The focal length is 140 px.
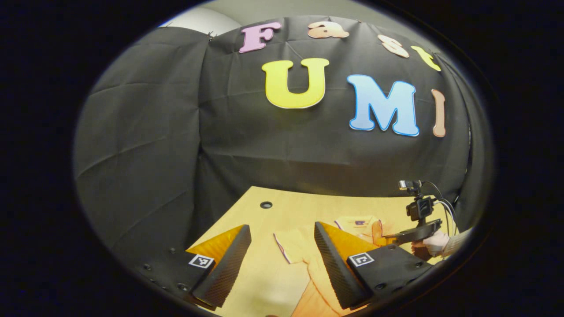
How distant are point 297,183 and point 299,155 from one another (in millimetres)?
182

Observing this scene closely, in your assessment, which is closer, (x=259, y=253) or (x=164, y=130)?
(x=259, y=253)

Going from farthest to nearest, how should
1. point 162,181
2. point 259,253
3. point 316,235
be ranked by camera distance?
point 162,181, point 259,253, point 316,235

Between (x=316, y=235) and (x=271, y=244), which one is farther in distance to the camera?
(x=271, y=244)

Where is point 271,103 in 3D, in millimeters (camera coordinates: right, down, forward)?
(-56, -364, 716)

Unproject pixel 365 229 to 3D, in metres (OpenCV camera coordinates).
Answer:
(0.335, 0.305, 0.425)

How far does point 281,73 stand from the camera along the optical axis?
2.172 feet

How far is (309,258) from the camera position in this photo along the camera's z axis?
13.04 inches

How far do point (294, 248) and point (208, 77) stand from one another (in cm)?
127.7

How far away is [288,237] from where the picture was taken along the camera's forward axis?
43.7cm

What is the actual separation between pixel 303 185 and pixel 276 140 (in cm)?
31.0

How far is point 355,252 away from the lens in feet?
0.25

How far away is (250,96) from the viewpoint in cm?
73.8

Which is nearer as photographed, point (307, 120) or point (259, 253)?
point (259, 253)

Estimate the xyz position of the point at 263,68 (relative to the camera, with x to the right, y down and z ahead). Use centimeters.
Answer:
(-11.1, -64.7, 67.8)

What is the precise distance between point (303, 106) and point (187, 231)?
1216mm

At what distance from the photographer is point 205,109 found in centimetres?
83.8

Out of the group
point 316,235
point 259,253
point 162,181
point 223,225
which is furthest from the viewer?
point 162,181

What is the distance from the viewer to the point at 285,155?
0.75 m

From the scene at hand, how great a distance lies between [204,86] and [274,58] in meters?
0.56

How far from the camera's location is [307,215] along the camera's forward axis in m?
0.57

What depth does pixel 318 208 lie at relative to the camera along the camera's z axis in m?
0.62

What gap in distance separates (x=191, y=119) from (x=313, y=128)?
846 millimetres
